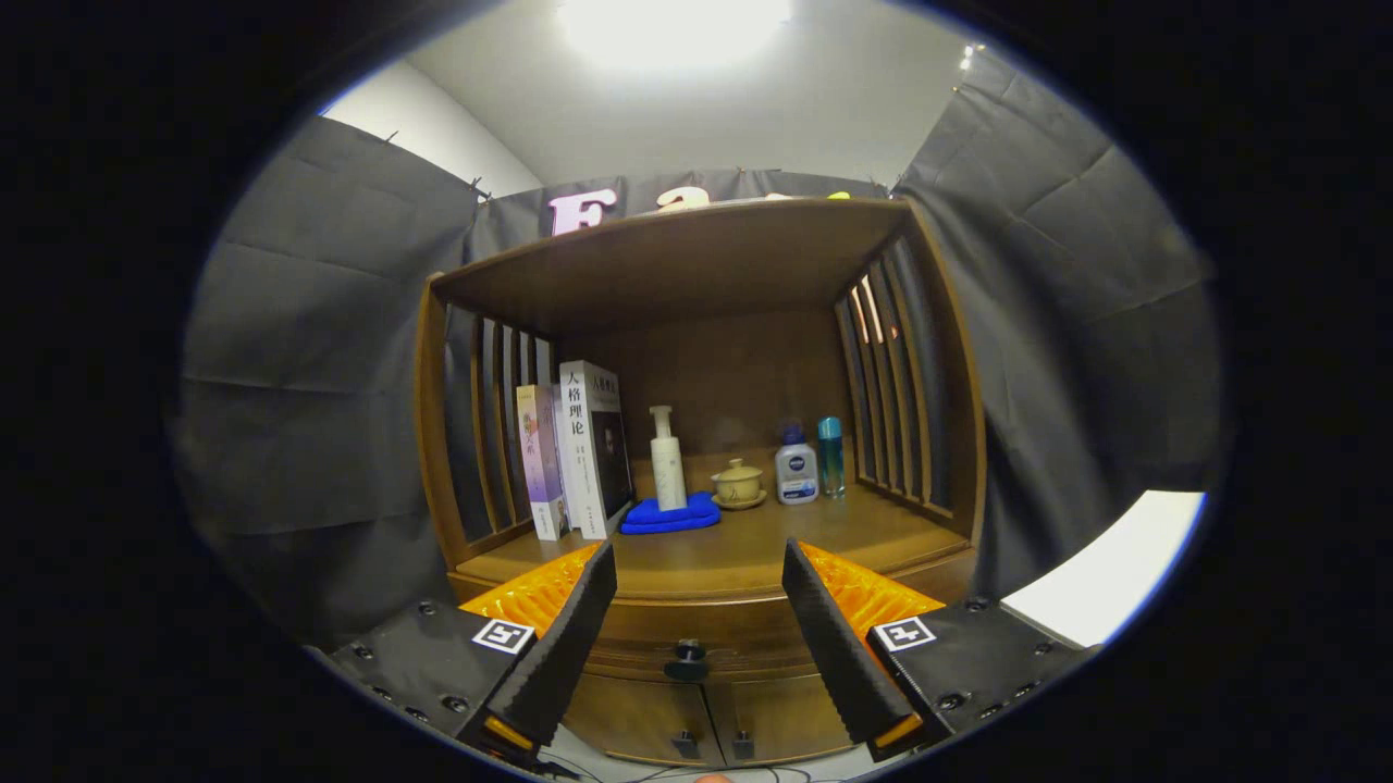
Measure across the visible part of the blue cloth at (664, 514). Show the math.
Real size ≈ 12.6 cm
Edge pixels: (623, 520), (717, 507)
Size in the image = √((717 − 623)² + (520 − 507)²) = 95 px
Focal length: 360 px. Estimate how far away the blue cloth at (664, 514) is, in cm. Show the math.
Depth = focal length × real size / size in the image = 360 × 12.6 / 95 = 47.7 cm
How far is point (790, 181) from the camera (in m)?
1.416
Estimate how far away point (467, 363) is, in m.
0.848
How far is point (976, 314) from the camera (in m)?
0.880
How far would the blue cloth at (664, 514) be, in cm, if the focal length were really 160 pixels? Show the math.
Depth = focal length × real size / size in the image = 160 × 12.6 / 95 = 21.2 cm
